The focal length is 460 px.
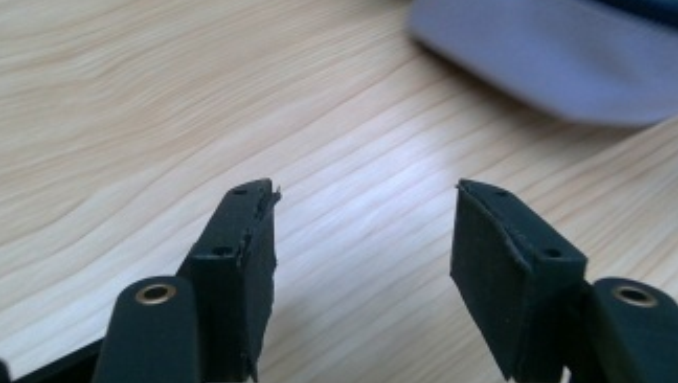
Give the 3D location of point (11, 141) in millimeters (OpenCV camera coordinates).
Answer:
(-107, -16, 144)

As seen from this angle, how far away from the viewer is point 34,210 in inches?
5.16

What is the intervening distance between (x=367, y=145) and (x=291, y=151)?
2.5 centimetres

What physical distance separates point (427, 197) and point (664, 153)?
3.22 inches

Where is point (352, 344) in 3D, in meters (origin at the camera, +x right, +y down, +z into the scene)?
(0.003, 0.039, 0.116)

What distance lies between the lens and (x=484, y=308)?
3.39 inches

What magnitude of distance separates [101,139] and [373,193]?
0.091 metres

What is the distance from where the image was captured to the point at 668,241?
13.5 cm

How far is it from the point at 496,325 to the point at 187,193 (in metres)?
0.096

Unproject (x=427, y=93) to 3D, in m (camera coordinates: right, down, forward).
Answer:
(0.032, -0.035, 0.164)

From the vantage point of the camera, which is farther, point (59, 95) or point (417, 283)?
point (59, 95)

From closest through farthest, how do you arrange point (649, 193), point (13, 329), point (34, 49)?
point (13, 329)
point (649, 193)
point (34, 49)

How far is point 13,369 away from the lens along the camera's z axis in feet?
0.354

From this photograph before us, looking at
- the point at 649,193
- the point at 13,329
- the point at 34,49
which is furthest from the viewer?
the point at 34,49

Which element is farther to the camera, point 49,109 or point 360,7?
point 360,7

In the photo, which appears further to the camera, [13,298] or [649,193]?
[649,193]

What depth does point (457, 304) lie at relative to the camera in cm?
12.3

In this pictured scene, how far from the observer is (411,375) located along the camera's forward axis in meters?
0.113

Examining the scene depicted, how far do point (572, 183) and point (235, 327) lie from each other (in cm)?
11.8

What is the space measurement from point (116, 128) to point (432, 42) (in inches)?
4.46

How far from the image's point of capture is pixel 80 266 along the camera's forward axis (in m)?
0.123

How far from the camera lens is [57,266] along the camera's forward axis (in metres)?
0.123

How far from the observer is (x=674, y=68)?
11.7 centimetres
